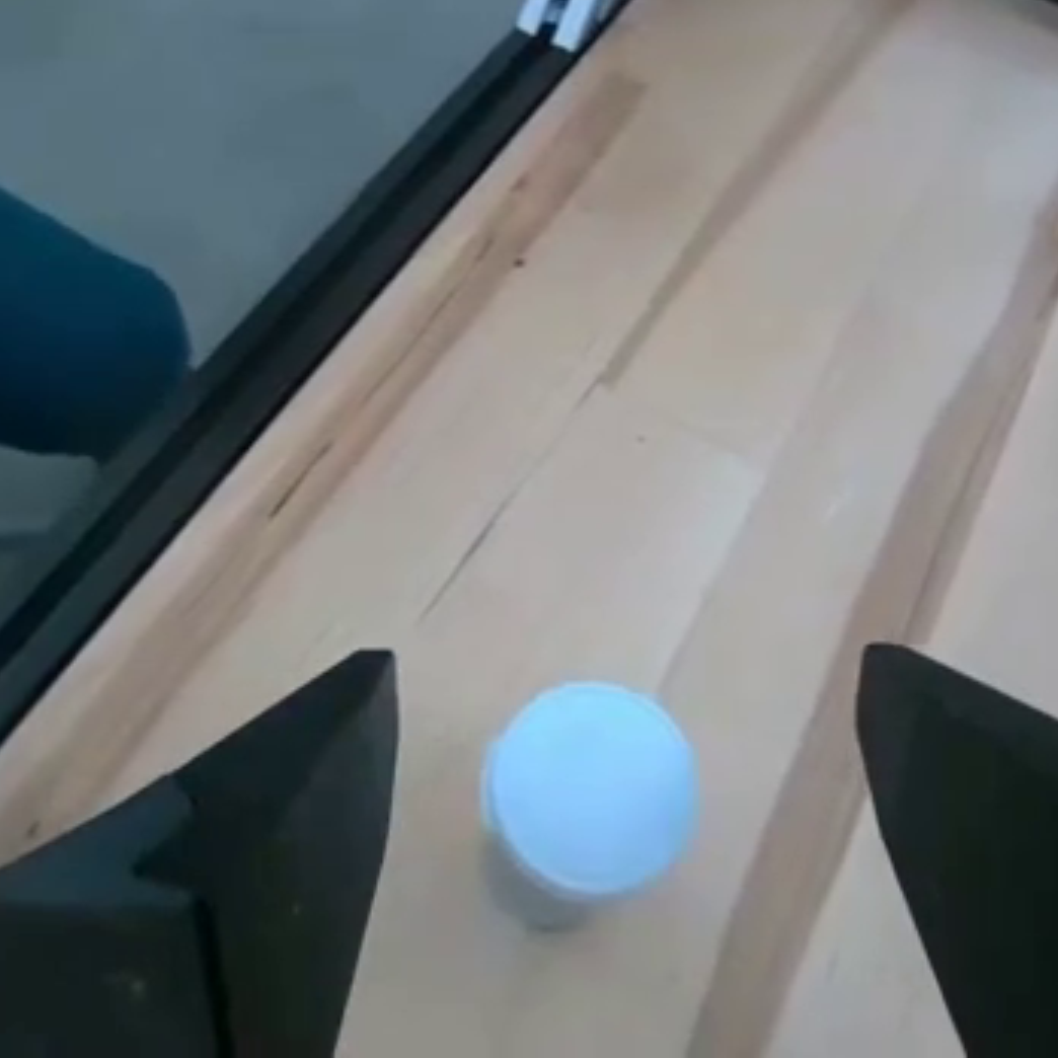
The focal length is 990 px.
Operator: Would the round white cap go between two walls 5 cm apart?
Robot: yes
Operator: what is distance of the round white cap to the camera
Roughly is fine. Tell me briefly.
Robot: It's about 12 cm away.
